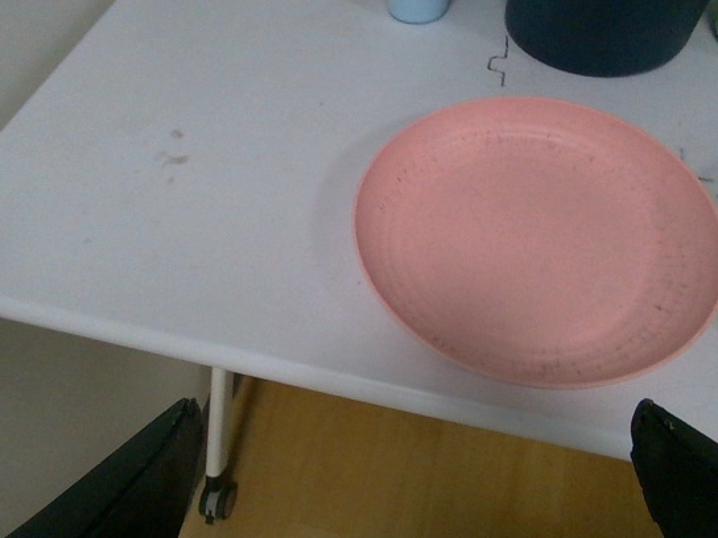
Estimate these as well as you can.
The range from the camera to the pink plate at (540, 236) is 35 cm.
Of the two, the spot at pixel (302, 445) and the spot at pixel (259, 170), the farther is the spot at pixel (302, 445).
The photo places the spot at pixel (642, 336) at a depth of 30 cm.
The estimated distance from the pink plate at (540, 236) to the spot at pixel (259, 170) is 21 cm.
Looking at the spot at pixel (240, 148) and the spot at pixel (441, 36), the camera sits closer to the spot at pixel (240, 148).
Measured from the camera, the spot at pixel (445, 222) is 37 cm away.
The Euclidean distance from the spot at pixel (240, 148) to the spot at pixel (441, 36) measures 22 cm.
